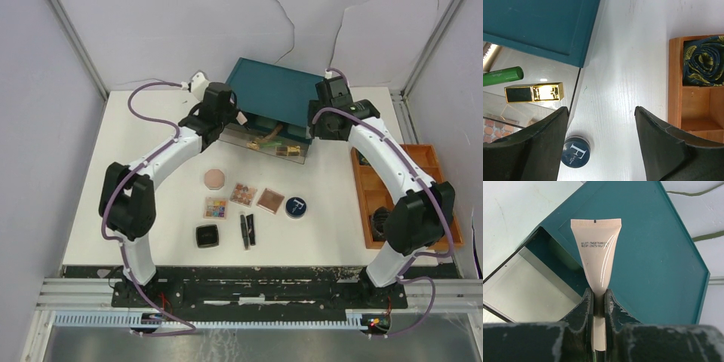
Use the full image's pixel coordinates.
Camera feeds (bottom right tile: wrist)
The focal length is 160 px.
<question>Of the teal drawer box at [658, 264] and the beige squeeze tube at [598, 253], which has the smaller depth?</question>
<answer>beige squeeze tube</answer>
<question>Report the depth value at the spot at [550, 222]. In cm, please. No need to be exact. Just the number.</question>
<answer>15</answer>
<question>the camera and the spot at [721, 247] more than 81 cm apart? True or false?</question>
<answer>False</answer>
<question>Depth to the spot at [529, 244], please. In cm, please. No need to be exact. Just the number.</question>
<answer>21</answer>
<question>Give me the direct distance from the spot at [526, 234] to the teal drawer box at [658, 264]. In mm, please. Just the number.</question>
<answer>241</answer>
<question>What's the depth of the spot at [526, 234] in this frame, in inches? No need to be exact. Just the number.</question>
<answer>12</answer>
